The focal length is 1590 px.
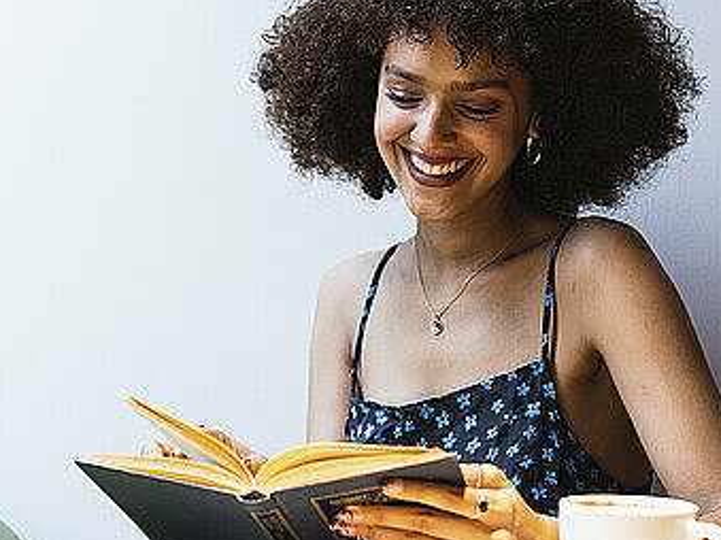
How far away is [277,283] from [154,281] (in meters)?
0.15

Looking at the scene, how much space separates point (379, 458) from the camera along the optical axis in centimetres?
108

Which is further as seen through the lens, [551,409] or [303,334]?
[303,334]

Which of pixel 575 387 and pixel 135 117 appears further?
pixel 135 117

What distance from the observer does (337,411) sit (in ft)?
5.55

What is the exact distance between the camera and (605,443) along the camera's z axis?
1548mm

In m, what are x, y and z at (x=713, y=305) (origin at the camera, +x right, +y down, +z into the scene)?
(0.39, 0.04, 1.77)

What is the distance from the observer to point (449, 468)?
3.58ft

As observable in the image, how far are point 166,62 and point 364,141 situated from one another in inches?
12.6

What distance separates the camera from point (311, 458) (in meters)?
1.11

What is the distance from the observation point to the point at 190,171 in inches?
74.8

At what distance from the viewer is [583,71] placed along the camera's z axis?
1556 millimetres

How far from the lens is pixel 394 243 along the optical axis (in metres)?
1.86

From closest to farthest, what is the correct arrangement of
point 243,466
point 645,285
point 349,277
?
point 243,466 → point 645,285 → point 349,277

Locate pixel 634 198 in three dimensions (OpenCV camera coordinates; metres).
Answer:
(0.31, -0.08, 1.78)

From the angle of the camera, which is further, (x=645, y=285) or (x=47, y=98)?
(x=47, y=98)

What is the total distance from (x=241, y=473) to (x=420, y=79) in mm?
522

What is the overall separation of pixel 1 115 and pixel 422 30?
66 cm

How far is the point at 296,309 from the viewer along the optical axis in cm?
188

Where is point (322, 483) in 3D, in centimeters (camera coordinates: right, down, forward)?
(-3, 14, 108)

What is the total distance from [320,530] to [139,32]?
929 millimetres

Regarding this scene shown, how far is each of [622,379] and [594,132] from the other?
0.94 feet

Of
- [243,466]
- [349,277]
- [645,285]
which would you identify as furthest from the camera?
[349,277]
